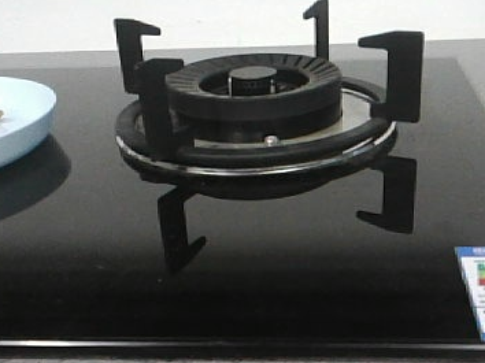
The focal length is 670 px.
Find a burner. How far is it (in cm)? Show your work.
Location: (252, 115)
Opposite edges: (137, 100), (420, 80)
Size in the image = sqrt((420 - 137)^2 + (100 - 80)^2) = 284 px
True size: about 15.4 cm
Distance from the camera = focal length * true size / size in the image = 670 * 15.4 / 284 = 36.3 cm
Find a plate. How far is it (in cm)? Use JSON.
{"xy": [28, 102], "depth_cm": 45.6}
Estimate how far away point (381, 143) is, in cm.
39.0
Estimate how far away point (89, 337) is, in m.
0.240
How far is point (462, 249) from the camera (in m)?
0.281
